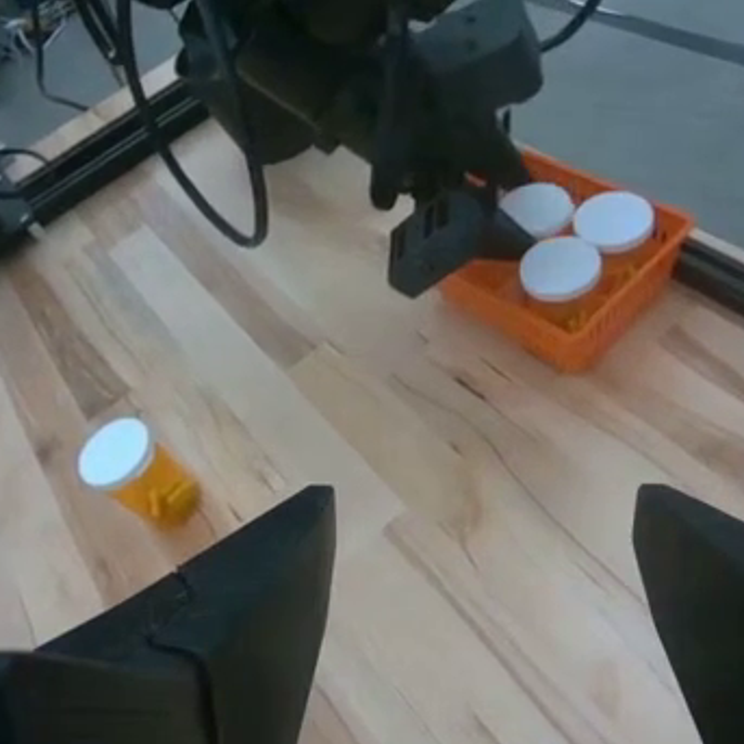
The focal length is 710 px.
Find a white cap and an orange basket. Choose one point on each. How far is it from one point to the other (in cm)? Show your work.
White cap: at (617, 213), depth ≈ 40.7 cm
Orange basket: at (569, 341), depth ≈ 38.6 cm
Difference across the image ≈ 8.2 cm
Depth difference = 40.7 − 38.6 = 2.1 cm
Straight-line distance = √(difference across the image² + depth difference²) = √(8.2² + 2.1²) = 8.5 cm
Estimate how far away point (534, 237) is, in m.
0.419
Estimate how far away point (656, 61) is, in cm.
201.0
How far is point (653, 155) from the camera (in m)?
1.782
